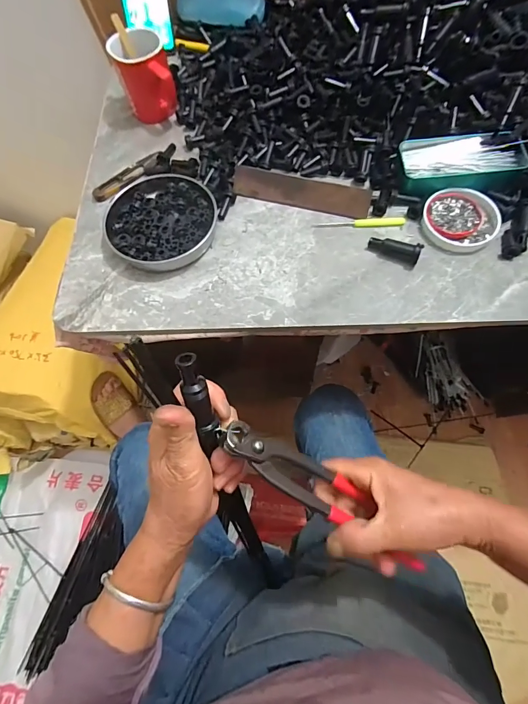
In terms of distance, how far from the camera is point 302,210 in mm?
496

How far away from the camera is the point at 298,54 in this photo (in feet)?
1.797

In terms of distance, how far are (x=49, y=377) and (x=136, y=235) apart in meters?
0.585

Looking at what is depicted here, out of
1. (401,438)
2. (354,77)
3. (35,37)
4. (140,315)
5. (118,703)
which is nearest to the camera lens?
(118,703)

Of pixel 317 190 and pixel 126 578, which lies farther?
pixel 317 190

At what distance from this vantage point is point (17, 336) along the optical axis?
930mm

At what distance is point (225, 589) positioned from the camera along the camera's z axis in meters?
0.472

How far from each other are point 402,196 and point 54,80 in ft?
5.260

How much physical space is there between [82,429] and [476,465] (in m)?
1.118

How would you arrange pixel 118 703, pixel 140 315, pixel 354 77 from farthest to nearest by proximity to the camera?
pixel 354 77
pixel 140 315
pixel 118 703

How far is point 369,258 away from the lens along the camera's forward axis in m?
0.460

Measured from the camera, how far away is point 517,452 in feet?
3.788

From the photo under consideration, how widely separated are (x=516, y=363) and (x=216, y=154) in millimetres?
1051

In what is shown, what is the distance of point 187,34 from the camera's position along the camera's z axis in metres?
0.653

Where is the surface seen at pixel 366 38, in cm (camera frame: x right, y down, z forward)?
(15.3, -46.6, 54.9)

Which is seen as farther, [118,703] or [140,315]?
[140,315]

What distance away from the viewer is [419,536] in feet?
0.880

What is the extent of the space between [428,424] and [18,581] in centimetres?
130.5

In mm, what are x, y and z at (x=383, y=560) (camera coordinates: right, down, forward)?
(95, 166, 294)

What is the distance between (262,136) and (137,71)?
0.636 feet

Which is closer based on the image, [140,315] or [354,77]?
[140,315]

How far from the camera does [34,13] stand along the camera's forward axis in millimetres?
1336

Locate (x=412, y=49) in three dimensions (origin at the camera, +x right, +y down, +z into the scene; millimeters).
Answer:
(220, -450, 549)
